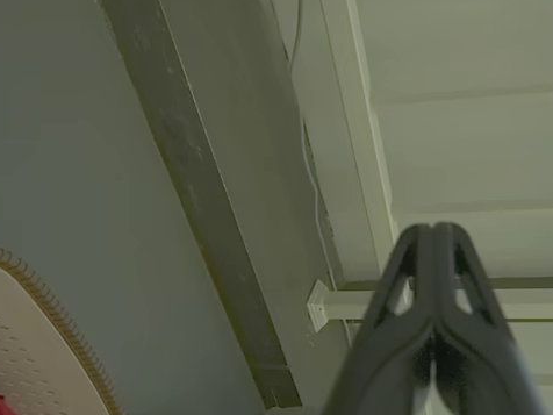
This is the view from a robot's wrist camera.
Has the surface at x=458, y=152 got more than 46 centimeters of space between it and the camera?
yes
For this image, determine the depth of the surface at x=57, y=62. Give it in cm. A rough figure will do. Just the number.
66
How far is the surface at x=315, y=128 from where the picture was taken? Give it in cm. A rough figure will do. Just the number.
110
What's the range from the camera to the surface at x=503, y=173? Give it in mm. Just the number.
1017
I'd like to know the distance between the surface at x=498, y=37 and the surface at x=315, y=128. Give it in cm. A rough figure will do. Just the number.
38
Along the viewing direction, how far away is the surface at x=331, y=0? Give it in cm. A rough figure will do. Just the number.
76
